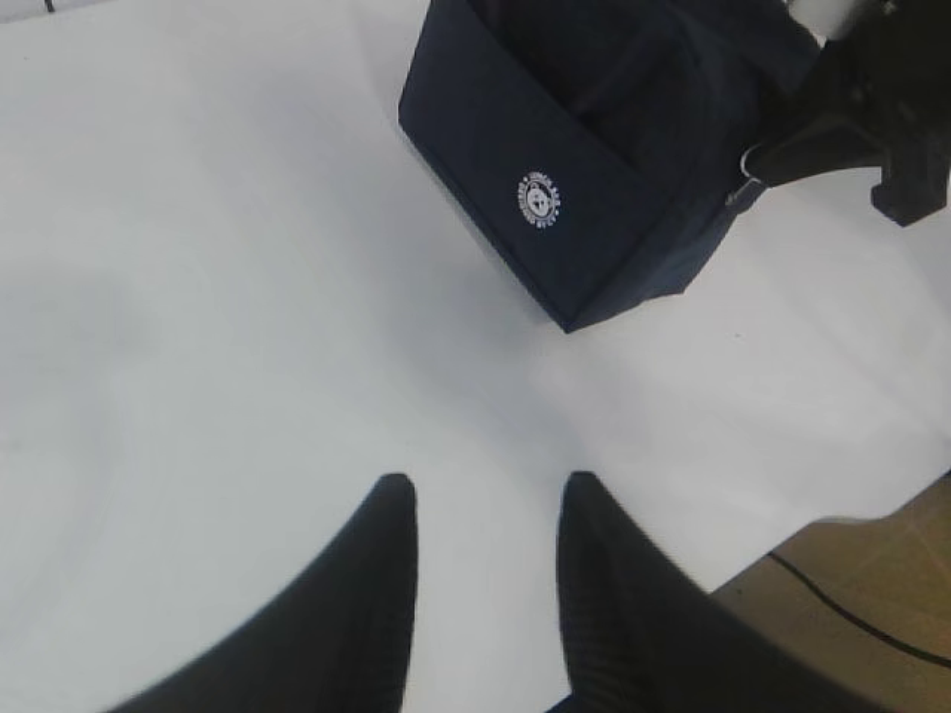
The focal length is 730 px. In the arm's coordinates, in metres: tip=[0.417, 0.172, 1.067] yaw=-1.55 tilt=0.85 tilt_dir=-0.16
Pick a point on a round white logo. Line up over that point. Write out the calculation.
Round white logo: at (543, 198)
Where the gripper would land: (358, 648)
Gap right in the picture: about 0.085 m
Gap up in the picture: about 0.246 m
Picture right, in the arm's axes = (cos(yaw), sin(yaw)) = (cos(-1.55), sin(-1.55)) = (0.021, -1.000)
Picture up, in the arm's axes = (-sin(yaw), cos(yaw)) = (1.000, 0.021)
Move = gap right * picture right + gap up * picture up = 0.085 * (0.021, -1.000) + 0.246 * (1.000, 0.021) = (0.248, -0.080) m
New position = tip + move = (0.417, 0.172) + (0.248, -0.080) = (0.665, 0.092) m
Distance to move = sqrt(0.248^2 + (-0.080)^2) = 0.261 m
Lined up before the move (within 0.02 m)? 0.261 >= 0.02, so no
